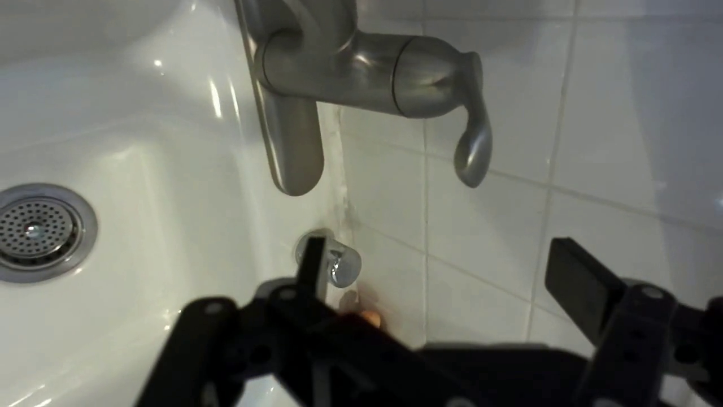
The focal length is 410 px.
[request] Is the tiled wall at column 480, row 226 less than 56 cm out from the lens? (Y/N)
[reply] Y
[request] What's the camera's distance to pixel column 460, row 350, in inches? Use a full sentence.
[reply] Pixel column 460, row 350 lies at roughly 3.8 in from the camera.
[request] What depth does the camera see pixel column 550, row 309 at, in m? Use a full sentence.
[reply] The camera is separated from pixel column 550, row 309 by 0.341 m.
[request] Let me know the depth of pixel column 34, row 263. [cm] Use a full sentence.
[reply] From where the picture was taken, pixel column 34, row 263 is about 46.5 cm away.
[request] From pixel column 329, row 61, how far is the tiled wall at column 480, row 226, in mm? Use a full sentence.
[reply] The actual distance between pixel column 329, row 61 and the tiled wall at column 480, row 226 is close to 194 mm.
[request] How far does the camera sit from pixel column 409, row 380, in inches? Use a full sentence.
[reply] In camera coordinates, pixel column 409, row 380 has a depth of 3.0 in.
